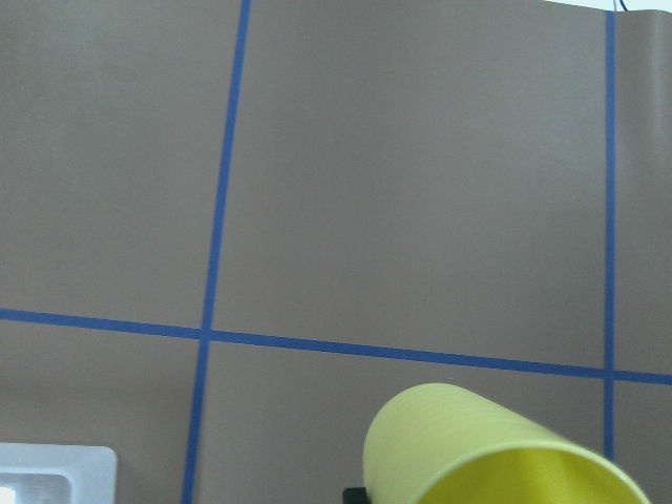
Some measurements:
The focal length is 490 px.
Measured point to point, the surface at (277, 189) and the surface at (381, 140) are 0.118 metres apart.
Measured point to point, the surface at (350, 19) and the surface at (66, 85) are 0.297 metres apart.
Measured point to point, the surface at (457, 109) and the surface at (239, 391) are 0.359 metres apart.
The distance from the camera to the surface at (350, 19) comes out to 0.517 metres.
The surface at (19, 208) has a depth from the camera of 0.471 metres.
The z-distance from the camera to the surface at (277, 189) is 0.490 metres.
